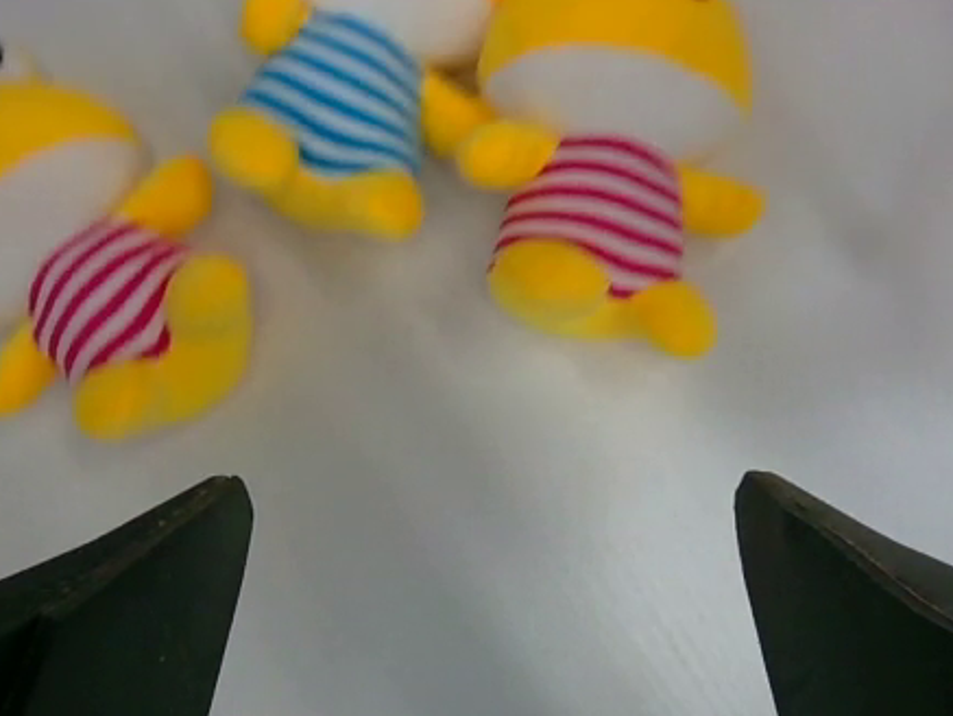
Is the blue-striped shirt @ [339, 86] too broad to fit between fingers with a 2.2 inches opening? Yes
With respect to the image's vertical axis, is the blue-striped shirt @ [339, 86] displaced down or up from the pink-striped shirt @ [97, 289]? Up
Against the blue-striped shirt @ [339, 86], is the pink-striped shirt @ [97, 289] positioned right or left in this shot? Left
